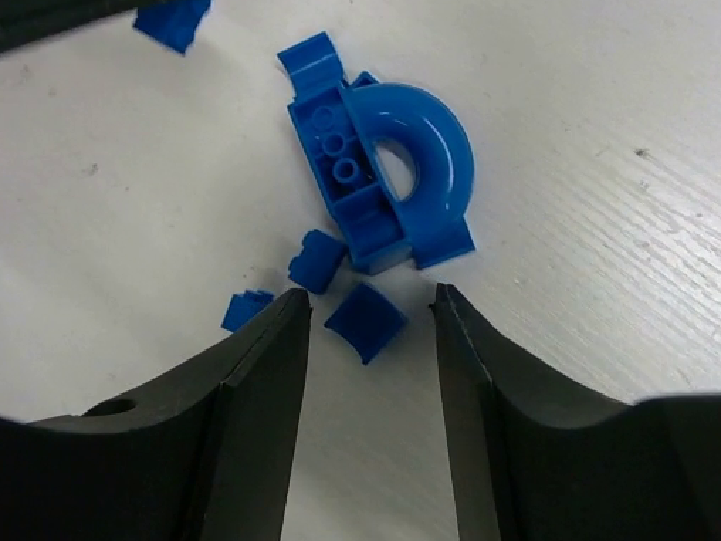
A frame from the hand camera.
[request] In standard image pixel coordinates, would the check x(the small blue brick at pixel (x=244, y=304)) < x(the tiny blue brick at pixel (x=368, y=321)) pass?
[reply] yes
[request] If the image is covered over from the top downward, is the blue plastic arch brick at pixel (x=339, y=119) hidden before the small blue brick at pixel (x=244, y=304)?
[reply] yes
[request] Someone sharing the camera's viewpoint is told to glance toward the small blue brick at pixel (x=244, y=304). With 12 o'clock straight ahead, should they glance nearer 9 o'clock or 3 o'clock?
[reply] 9 o'clock
